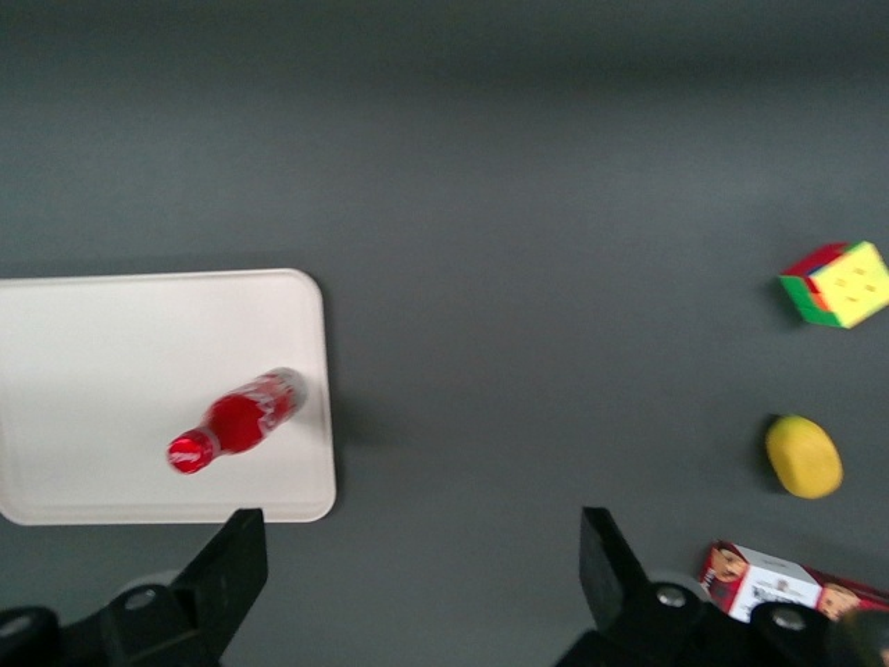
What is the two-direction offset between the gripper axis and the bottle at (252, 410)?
You'd move 0.154 m left and 0.045 m down.
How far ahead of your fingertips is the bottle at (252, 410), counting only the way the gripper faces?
Around 0.276 m to go.
